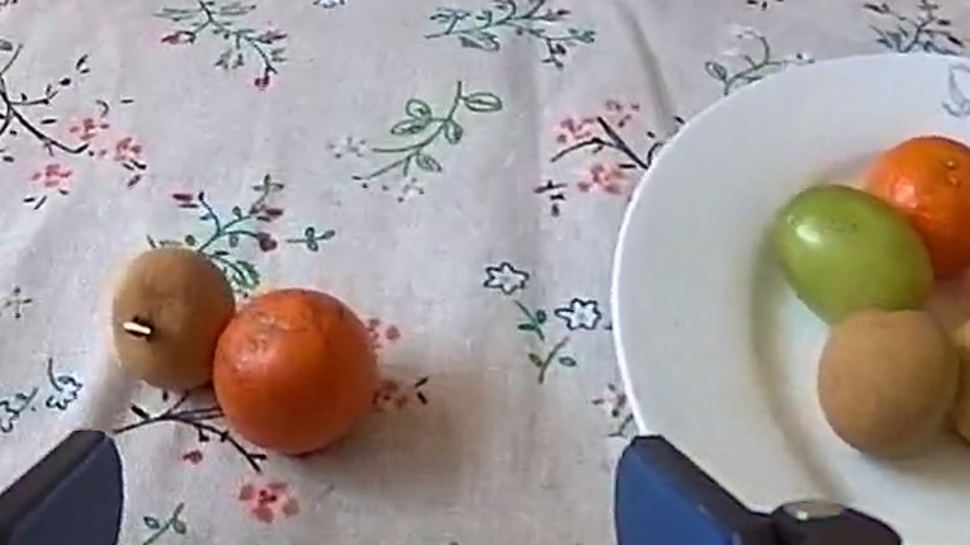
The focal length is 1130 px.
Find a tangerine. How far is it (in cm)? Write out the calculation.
Pixel: (292, 357)
Opposite edges: (295, 289), (295, 455)
Size in the image = 455 - 289 = 166 px
Actual size ≈ 3.2 cm
Depth = focal length × actual size / size in the image = 1130 × 3.2 / 166 = 21.8 cm
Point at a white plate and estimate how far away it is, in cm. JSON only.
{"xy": [720, 344], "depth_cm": 21.9}
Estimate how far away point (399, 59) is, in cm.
31.9
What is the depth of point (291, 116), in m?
0.31
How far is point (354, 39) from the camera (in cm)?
32.8
